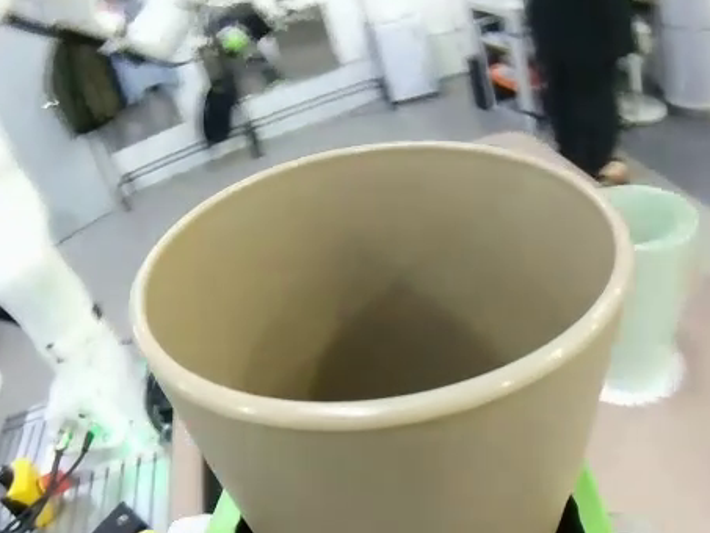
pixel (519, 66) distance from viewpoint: 2.798 metres.
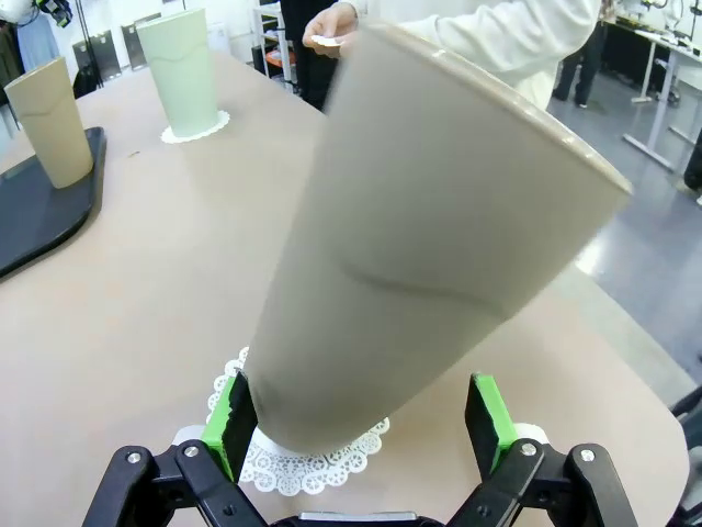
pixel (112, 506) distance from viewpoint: 0.068 metres.
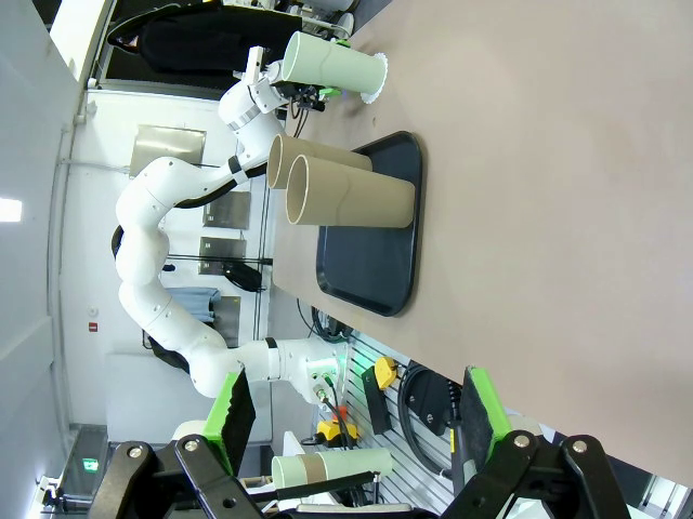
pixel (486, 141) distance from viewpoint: 0.396 metres.
